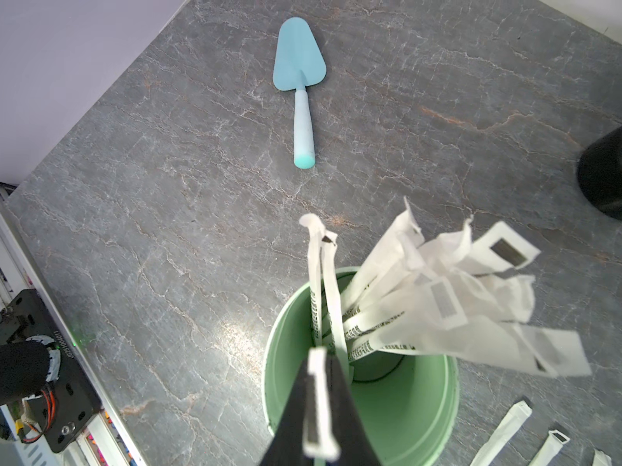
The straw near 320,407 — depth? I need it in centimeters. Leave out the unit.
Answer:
7.1
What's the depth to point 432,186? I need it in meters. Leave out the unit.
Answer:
0.300
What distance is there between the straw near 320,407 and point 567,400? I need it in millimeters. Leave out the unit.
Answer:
314
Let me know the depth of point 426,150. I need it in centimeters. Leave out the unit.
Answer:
30.7
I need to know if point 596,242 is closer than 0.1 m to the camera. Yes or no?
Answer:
no
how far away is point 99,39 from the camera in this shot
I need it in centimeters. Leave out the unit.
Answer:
40.2
